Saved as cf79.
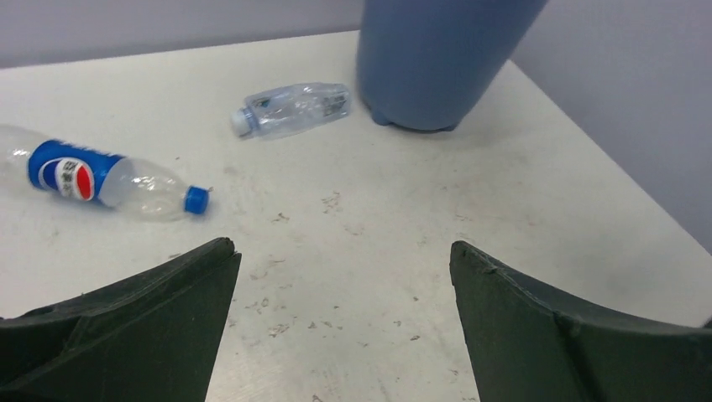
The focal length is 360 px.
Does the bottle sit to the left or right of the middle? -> Left.
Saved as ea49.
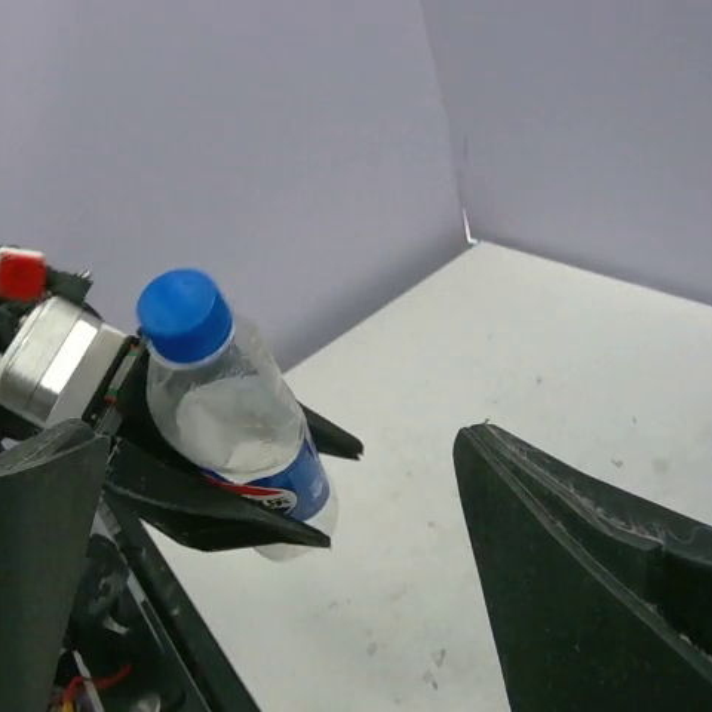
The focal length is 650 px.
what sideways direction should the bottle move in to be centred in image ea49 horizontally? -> Right.
